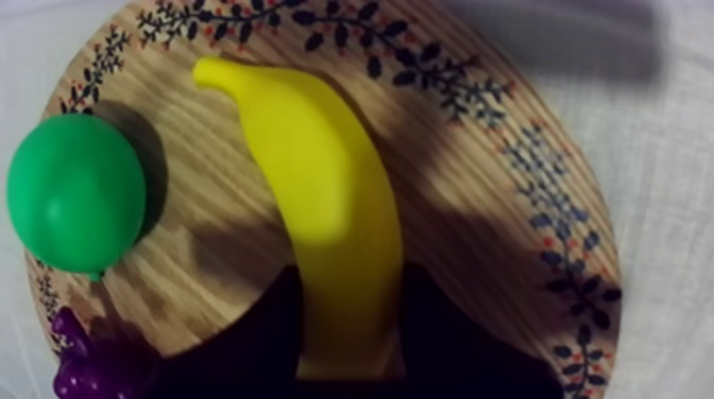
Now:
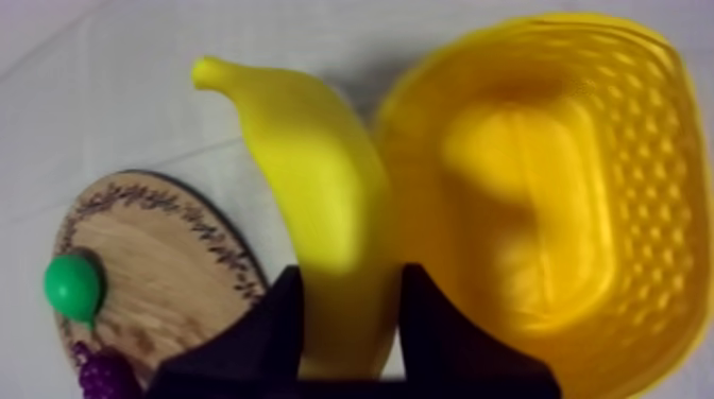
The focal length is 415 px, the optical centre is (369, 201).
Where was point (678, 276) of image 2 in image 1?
out of view
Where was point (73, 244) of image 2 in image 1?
[104, 92]
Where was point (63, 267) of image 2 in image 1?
[67, 153]
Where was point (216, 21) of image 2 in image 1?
out of view
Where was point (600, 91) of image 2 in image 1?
out of view
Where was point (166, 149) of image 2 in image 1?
out of view
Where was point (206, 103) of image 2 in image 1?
out of view
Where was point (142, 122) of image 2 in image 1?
out of view
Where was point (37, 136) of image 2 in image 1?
out of view
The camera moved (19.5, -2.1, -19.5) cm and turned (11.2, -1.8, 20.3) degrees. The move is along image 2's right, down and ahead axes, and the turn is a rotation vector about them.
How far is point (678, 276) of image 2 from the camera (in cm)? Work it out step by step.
Same point in image 1: out of view, so can't triangulate
Depth by eye: about 20.2 cm
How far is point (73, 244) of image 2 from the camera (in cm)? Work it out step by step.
Same point in image 1: (104, 92)
Lens distortion: too large to triangulate
Depth by eye: about 35.6 cm
